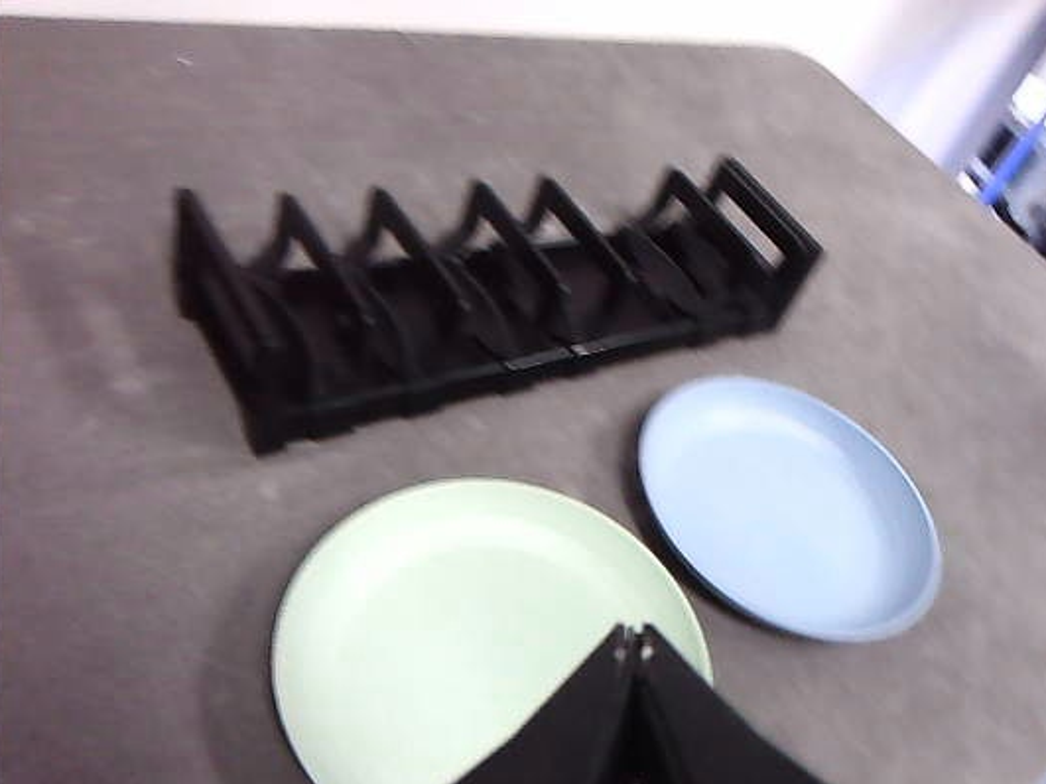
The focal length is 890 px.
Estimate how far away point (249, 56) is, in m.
0.677
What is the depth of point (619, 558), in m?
0.471
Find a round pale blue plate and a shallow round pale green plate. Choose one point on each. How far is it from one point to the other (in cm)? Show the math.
Round pale blue plate: pixel (779, 497), depth ≈ 56.9 cm
Shallow round pale green plate: pixel (442, 611), depth ≈ 42.9 cm
Difference in the image plane ≈ 19.1 cm
Depth difference = 56.9 - 42.9 = 14.0 cm
Total distance = √(difference in the image plane² + depth difference²) = √(19.1² + 14.0²) = 23.7 cm
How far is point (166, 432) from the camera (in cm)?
44.8
